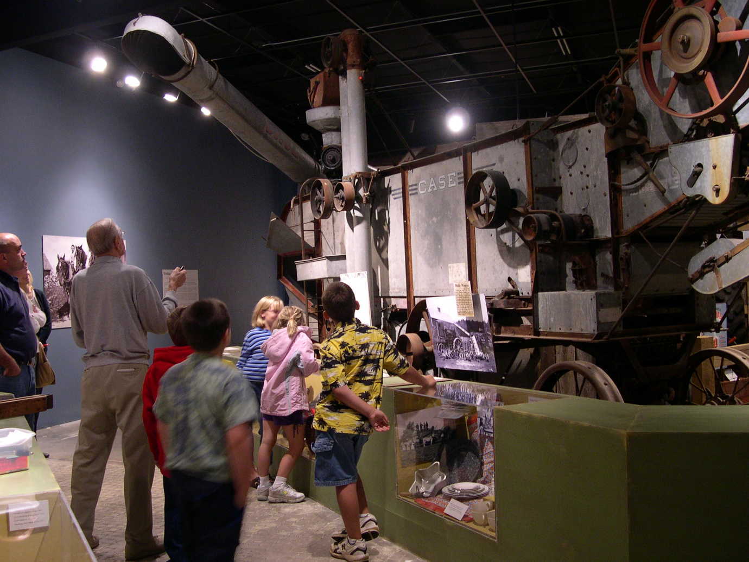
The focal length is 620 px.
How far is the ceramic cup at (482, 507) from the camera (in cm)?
320.4
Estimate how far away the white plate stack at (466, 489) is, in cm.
346.5
